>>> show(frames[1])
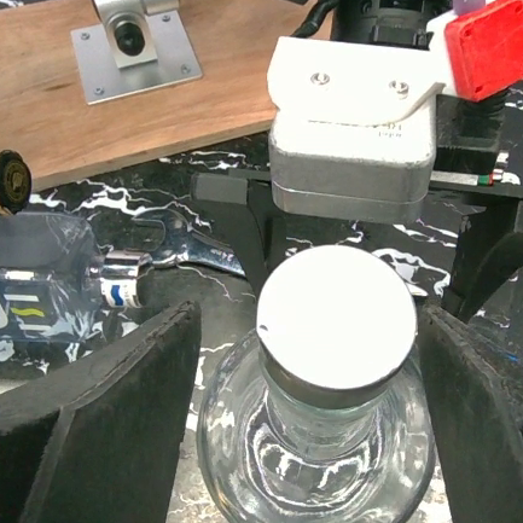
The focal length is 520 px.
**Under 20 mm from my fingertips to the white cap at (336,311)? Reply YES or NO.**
NO

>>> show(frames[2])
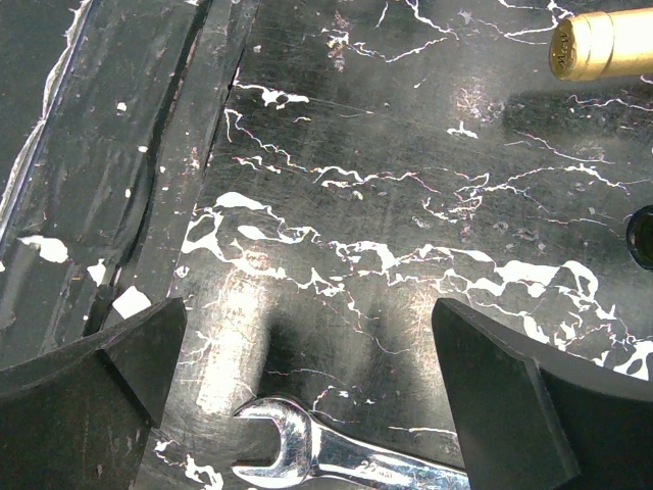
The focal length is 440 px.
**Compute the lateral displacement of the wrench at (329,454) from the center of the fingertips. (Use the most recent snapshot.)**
10 mm right

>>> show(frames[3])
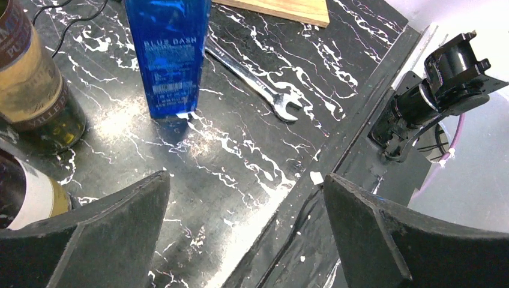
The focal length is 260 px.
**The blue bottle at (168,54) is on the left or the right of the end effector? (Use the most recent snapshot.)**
Left

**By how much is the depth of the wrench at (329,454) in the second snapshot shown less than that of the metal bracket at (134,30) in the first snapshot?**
204 mm

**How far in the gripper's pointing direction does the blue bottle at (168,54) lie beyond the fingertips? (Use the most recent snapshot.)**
~136 mm

